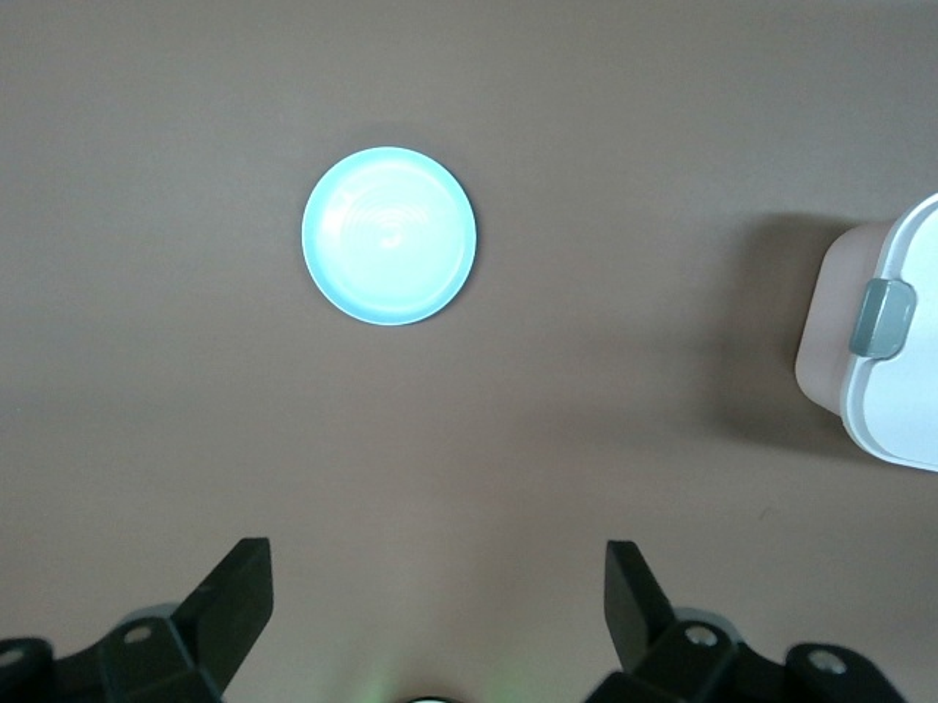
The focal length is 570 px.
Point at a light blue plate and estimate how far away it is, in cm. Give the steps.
Pixel: (389, 223)
Opposite edges: (389, 147), (389, 324)
Size in the image = 324 - 147 = 177 px
Actual size ≈ 18.5 cm
Depth = focal length × actual size / size in the image = 570 × 18.5 / 177 = 59.6 cm
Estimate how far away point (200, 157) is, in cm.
60.7
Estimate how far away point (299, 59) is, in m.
0.588
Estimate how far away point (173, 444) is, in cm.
66.4
